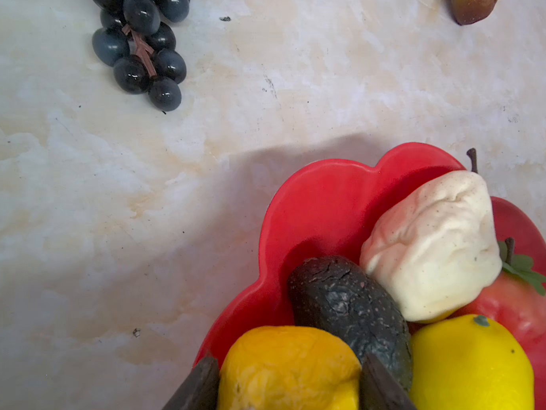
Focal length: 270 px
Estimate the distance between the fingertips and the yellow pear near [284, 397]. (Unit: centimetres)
2.1 cm

